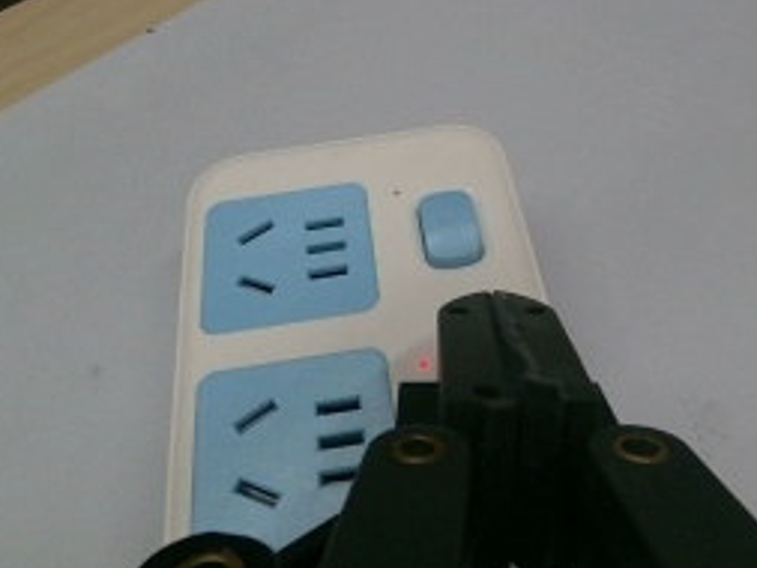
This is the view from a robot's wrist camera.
The estimated width of the blue switch button located at 450,225 is 1.1 centimetres.
The real-world distance between the blue switch button located at 450,225 and the strip located at 291,336 is approximately 3.8 centimetres.
